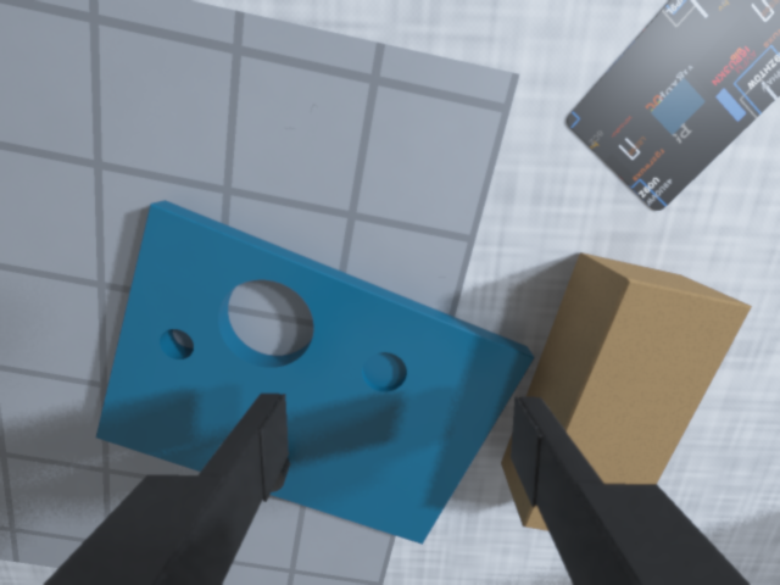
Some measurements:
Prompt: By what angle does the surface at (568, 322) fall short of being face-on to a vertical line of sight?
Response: ~90 degrees

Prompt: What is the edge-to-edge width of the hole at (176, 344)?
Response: ~0.6 in

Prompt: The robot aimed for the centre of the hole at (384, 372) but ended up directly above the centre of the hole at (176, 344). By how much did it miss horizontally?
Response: ~3.4 in

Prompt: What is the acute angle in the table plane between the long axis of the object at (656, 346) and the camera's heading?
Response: ~11 degrees

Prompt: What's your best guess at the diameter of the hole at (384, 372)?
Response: ~0.7 in

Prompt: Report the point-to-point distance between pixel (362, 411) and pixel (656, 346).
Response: ~4.5 in

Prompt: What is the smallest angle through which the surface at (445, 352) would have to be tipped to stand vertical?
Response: ~90 degrees

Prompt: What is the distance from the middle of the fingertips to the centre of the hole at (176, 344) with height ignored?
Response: ~3.7 in

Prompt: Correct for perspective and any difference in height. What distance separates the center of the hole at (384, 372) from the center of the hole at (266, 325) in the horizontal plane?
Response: ~2.1 in

